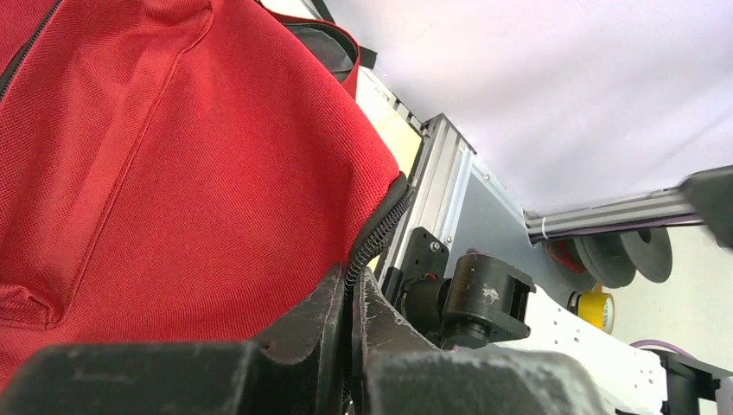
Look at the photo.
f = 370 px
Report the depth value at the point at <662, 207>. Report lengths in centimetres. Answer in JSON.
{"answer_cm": 56.0}
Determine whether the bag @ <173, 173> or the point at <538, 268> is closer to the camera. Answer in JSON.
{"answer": "bag @ <173, 173>"}
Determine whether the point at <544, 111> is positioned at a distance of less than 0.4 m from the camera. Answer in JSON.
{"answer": false}
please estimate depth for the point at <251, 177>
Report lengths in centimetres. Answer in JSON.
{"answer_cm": 22.7}
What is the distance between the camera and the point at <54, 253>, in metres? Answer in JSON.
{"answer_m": 0.222}
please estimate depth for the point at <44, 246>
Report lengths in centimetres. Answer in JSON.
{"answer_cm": 22.0}
